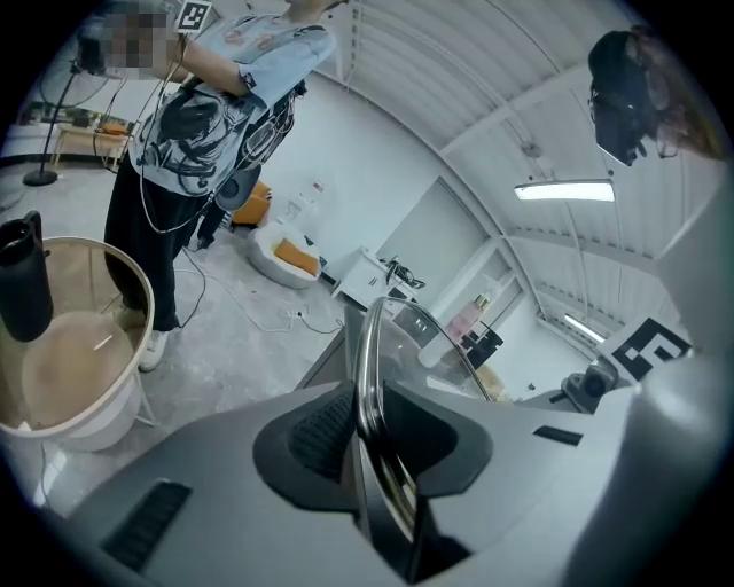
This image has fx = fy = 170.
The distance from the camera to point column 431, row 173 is 236.9 centimeters.
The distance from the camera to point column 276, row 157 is 204.3 centimeters.
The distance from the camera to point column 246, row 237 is 199.1 centimeters.
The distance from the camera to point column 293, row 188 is 225.0 centimeters.
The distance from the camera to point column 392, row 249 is 283.2 centimeters.
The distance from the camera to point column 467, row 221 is 278.9 centimeters.
